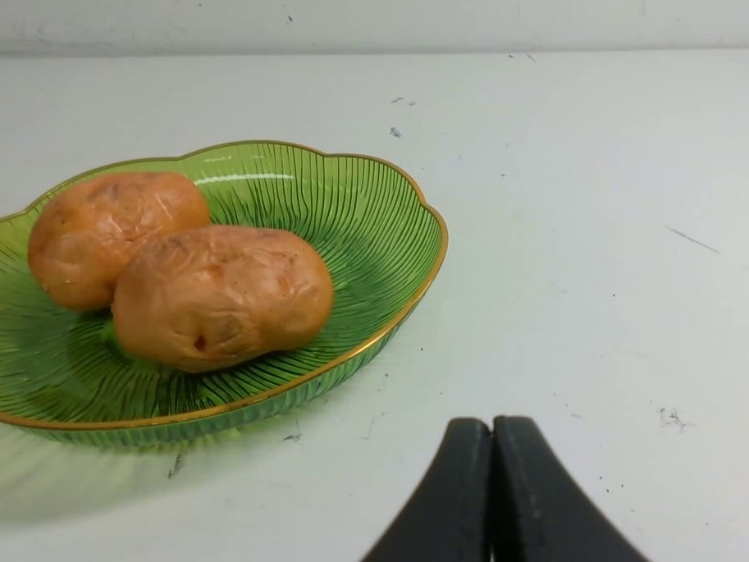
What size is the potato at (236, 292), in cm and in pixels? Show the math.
Real span ~ 9.6 cm
Edge pixels: (114, 319), (328, 272)
Span in the image = sqrt((328 - 114)**2 + (319 - 272)**2) = 219 px
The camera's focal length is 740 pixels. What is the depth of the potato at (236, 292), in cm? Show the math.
Depth = focal length * real span / span in the image = 740 * 9.6 / 219 = 32.4 cm
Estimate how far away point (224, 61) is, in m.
0.76
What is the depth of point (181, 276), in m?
0.31
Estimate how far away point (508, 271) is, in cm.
43.5
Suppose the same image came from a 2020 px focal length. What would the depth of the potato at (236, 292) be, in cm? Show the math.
Depth = focal length * real span / span in the image = 2020 * 9.6 / 219 = 88.5 cm
